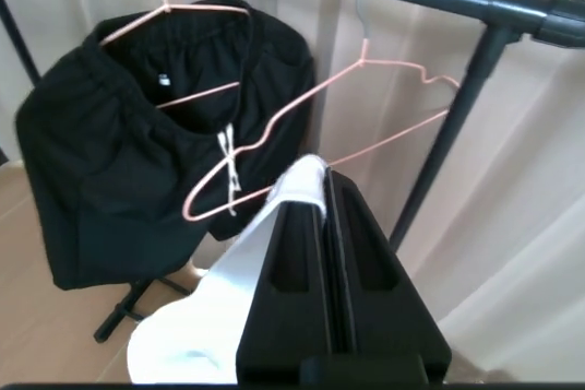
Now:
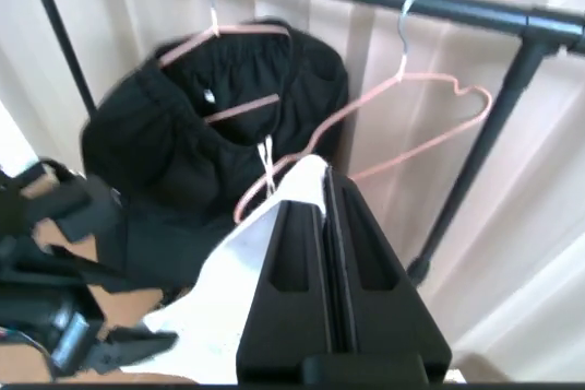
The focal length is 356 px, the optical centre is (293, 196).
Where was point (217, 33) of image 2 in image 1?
[168, 8]
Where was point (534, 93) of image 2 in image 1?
[501, 84]
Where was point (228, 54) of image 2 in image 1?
[183, 33]
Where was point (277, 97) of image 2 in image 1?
[237, 82]
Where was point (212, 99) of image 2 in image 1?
[167, 84]
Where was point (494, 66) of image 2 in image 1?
[462, 54]
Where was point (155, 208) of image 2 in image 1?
[106, 200]
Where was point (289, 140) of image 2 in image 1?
[252, 129]
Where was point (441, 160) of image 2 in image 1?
[410, 152]
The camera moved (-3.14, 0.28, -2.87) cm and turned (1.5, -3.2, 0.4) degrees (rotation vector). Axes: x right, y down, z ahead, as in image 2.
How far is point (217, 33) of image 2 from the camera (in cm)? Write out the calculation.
Same point in image 1: (168, 8)
Lens distortion: small
With the camera's turn undone = (168, 8) rotated by (-1.5, 3.2, -0.4) degrees = (190, 24)
Disparity in x = 190 - 217 = -27 px
Pixels from centre = 190 - 293 = -103 px
Depth = (focal length * move right - pixels from centre * move ahead) / disparity = (356 * (-3.14) - (-103) * (-2.87)) / (-27) = (-1117.84 - 295.61) / (-27) = -1413.45 / (-27) = 52.4 cm
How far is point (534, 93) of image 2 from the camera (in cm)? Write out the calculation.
Same point in image 1: (501, 84)
Lens distortion: small
With the camera's turn undone = (501, 84) rotated by (-1.5, 3.2, -0.4) degrees = (526, 89)
Disparity in x = 526 - 534 = -8 px, too small to triangulate
Depth by eye: about 57.3 cm
